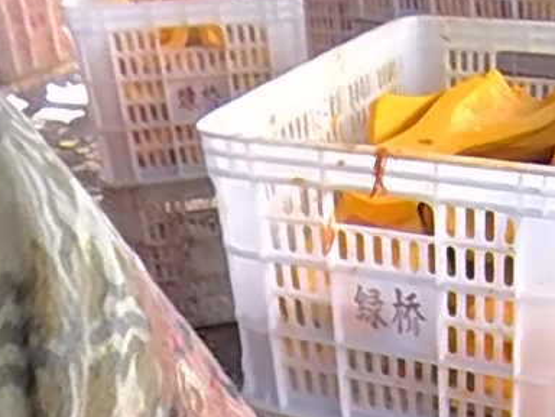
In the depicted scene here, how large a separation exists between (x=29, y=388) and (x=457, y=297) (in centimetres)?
53.7

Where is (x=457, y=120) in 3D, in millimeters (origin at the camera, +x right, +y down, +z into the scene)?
(209, -102, 927)

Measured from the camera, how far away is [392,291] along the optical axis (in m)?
0.696

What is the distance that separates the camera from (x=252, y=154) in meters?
0.695

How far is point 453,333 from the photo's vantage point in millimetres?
684

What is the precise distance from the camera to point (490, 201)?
23.80 inches

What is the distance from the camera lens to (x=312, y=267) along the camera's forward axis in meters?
0.722

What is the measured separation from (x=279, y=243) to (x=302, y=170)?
0.269 ft

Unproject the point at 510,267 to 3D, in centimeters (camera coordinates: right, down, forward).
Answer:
(18.5, 4.7, 62.5)

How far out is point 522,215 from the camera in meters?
0.594

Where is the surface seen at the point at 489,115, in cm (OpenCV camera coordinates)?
(25.4, -11.3, 95.1)

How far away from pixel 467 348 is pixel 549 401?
0.083m

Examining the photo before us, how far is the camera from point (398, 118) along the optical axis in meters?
0.943

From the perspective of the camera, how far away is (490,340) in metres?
0.670

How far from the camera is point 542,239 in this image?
1.961ft
